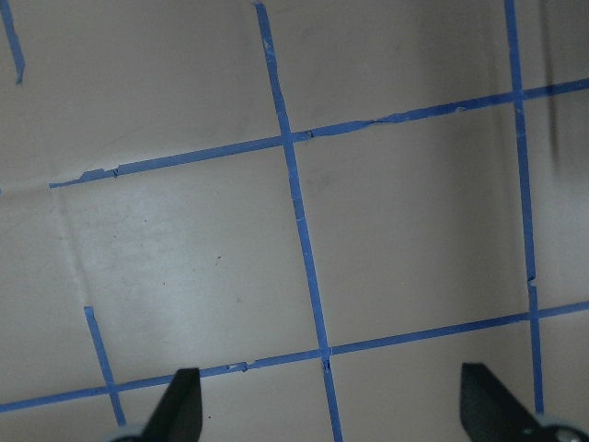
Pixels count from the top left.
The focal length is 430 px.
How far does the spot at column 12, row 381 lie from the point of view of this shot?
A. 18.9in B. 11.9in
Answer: A.
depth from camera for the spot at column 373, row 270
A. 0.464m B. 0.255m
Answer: A.
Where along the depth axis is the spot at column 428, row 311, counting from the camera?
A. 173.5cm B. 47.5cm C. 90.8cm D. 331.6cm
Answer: B.
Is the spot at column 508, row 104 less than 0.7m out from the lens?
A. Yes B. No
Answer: A.
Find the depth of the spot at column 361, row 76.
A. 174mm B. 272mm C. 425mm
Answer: C.
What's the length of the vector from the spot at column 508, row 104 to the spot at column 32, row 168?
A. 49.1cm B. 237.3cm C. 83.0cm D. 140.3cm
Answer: A.
